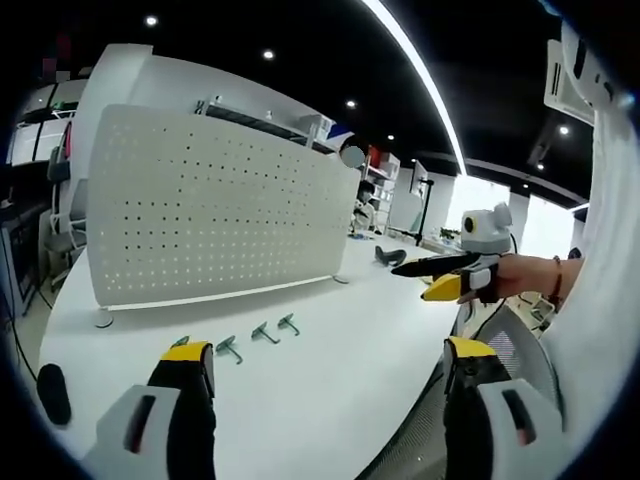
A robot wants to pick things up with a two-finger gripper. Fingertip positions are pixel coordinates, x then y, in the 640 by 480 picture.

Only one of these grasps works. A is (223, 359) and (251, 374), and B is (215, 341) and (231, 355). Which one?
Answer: B

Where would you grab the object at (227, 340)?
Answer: [[214, 339], [237, 354]]

